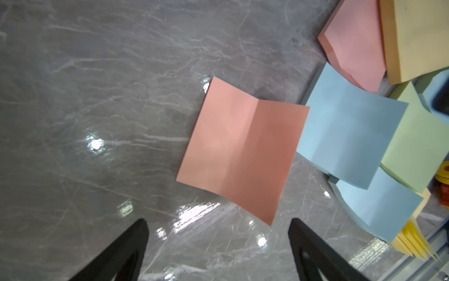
Estimate the gripper-frame move that brings the fingertips to the curled top page at (x=237, y=161). (Unit: cm) Round it.
right by 1, then up by 2, then forward by 4
Looking at the image, is the curled pink page at (x=349, y=37) situated on the gripper's left or right?
right
distance from camera to the thin green page at (x=403, y=158)? (Unit: cm) Round it. Number only.
16
teleop check: sideways distance from claw to the thin green page at (x=403, y=158)? (Unit: cm) Round it.
right by 19
